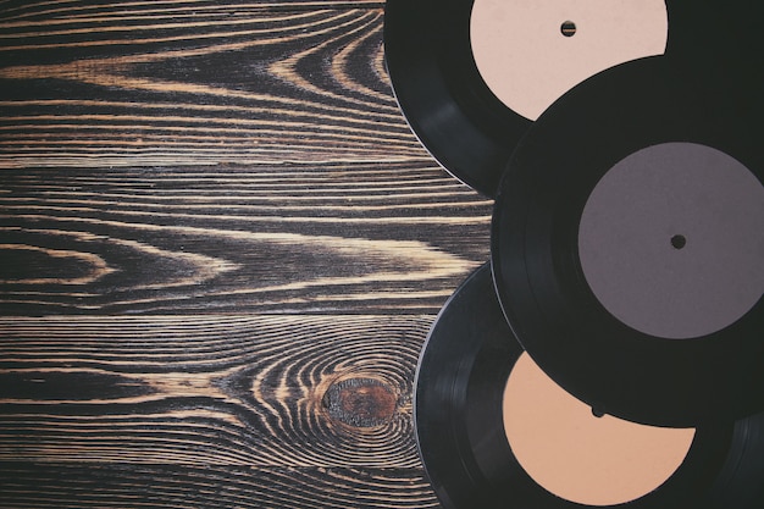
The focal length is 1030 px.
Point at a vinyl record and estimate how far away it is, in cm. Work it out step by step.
Pixel: (642, 245)
Edge pixels: (631, 62), (649, 421)
Size in the image = √((649 − 631)² + (421 − 62)²) = 359 px
Real size ≈ 16.3 cm
Distance = focal length × real size ÷ size in the image = 1030 × 16.3 ÷ 359 = 46.8 cm
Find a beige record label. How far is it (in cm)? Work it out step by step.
Pixel: (583, 443)
Edge pixels: (503, 409), (666, 477)
Size in the image = √((666 − 503)² + (477 − 409)²) = 177 px
Real size ≈ 8.7 cm
Distance = focal length × real size ÷ size in the image = 1030 × 8.7 ÷ 177 = 50.6 cm
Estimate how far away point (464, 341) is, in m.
0.502
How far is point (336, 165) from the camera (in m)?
0.532
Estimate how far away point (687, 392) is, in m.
0.468
